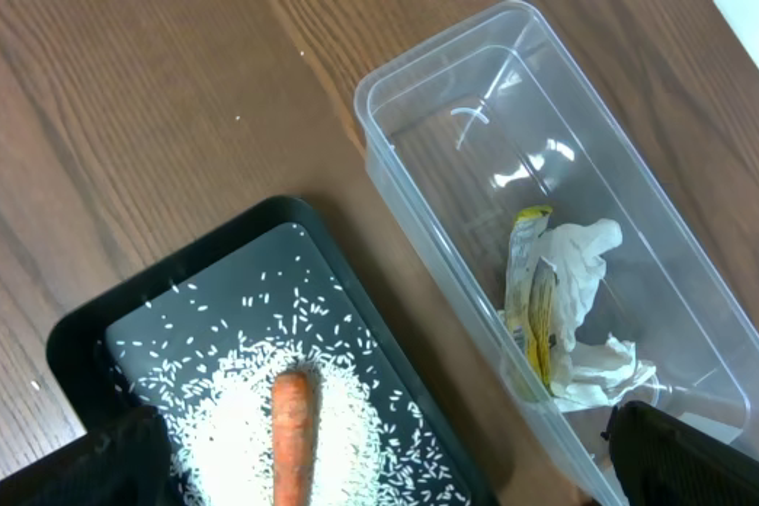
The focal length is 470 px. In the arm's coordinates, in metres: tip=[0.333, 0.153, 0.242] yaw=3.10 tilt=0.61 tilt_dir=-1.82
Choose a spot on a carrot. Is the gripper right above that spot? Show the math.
Carrot: at (292, 406)
Going straight down, the gripper lands at: (332, 357)
Error right in the picture ~ -0.026 m
Error up in the picture ~ -0.030 m
Picture right, in the arm's axes = (cos(yaw), sin(yaw)) = (cos(3.10), sin(3.10)) = (-0.999, 0.042)
Picture up, in the arm's axes = (-sin(yaw), cos(yaw)) = (-0.042, -0.999)
Move = error right * picture right + error up * picture up = -0.026 * (-0.999, 0.042) + (-0.030) * (-0.042, -0.999) = (0.027, 0.029) m
Target = tip + move = (0.333, 0.153) + (0.027, 0.029) = (0.360, 0.182) m
Distance to move = sqrt(0.027**2 + 0.029**2) = 0.040 m
Lined up (within 0.02 m)? 0.040 >= 0.02, so no
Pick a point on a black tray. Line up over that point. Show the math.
Black tray: at (86, 361)
Going straight down, the gripper lands at: (332, 357)
Error right in the picture ~ -0.166 m
Error up in the picture ~ -0.004 m
Picture right, in the arm's axes = (cos(yaw), sin(yaw)) = (cos(3.10), sin(3.10)) = (-0.999, 0.042)
Picture up, in the arm's axes = (-sin(yaw), cos(yaw)) = (-0.042, -0.999)
Move = error right * picture right + error up * picture up = -0.166 * (-0.999, 0.042) + (-0.004) * (-0.042, -0.999) = (0.166, -0.003) m
Target = tip + move = (0.333, 0.153) + (0.166, -0.003) = (0.499, 0.150) m
Distance to move = sqrt(0.166**2 + (-0.003)**2) = 0.166 m
Lined up before moving (within 0.02 m)? 0.166 >= 0.02, so no
